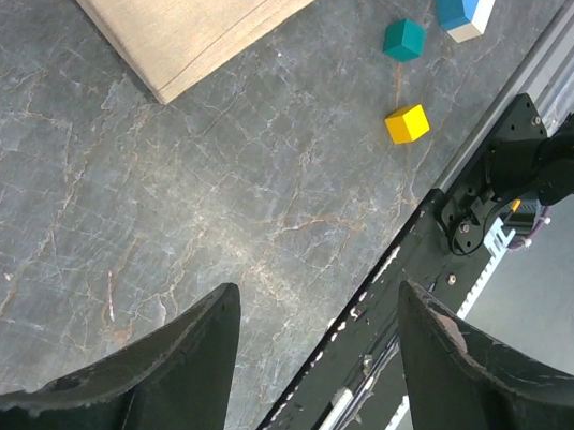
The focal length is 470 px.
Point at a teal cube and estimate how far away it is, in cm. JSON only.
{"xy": [405, 34], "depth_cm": 40.2}
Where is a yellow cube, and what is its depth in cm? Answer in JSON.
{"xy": [405, 122], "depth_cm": 41.0}
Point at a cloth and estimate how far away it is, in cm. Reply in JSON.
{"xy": [177, 20], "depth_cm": 31.4}
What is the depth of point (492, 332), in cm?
53.5
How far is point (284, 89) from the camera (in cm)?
36.9
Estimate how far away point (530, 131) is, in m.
0.540
